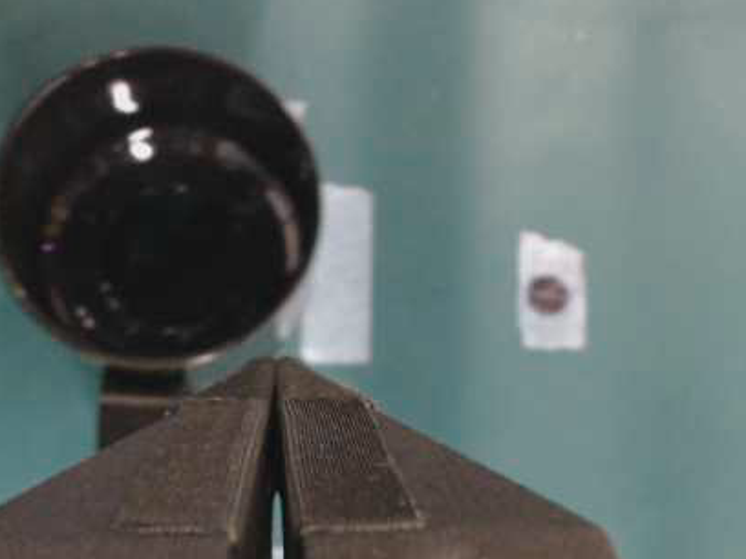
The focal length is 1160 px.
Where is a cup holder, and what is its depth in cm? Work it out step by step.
Position in the image: (154, 205)
Opposite edges: (62, 79), (247, 335)
Apparent span = sqrt((247 - 62)^2 + (335 - 79)^2) = 316 px
Real span ≈ 7.7 cm
Depth = focal length * real span / apparent span = 1160 * 7.7 / 316 = 28.3 cm
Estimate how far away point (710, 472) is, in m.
0.300
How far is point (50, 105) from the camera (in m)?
0.258
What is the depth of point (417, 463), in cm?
10.0
